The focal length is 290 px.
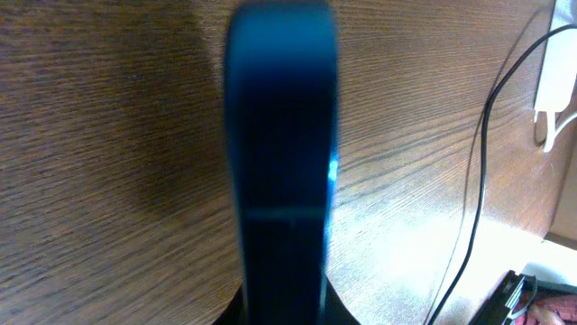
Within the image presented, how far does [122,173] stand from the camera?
95mm

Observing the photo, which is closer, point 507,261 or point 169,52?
point 169,52

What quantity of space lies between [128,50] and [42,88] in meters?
0.025

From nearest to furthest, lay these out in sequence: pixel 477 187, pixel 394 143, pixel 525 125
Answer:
pixel 394 143, pixel 477 187, pixel 525 125

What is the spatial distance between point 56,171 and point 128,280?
0.148ft

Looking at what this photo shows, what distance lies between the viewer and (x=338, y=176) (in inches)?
6.41

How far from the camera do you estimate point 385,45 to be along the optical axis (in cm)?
16.5

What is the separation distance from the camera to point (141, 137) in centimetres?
9.7

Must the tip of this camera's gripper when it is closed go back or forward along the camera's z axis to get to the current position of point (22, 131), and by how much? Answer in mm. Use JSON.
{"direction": "back", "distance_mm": 17}

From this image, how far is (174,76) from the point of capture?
3.89 inches

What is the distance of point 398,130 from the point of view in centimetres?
19.0

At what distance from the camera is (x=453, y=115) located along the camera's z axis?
0.237m

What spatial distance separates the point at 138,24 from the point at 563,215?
0.963 m

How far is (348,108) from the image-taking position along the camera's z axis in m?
0.157

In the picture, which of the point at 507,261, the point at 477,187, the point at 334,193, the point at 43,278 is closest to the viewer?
the point at 43,278

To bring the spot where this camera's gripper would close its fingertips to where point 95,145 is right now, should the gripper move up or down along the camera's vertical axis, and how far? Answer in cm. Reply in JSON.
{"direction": "up", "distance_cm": 3.9}

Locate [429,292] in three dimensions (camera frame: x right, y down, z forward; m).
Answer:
(0.141, 0.129, 0.292)

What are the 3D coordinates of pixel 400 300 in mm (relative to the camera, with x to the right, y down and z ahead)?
(97, 119, 253)

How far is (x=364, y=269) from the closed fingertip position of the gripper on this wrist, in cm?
12.7

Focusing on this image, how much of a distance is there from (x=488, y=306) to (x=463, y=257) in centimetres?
20.8

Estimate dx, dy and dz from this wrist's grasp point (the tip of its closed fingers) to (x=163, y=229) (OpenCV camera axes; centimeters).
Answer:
(-4.6, -0.9, 1.3)

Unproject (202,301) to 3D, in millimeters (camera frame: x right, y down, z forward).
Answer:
(-38, 60, 126)

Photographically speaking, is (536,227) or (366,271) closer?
(366,271)

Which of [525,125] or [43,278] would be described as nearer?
[43,278]

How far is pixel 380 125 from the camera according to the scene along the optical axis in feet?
0.582
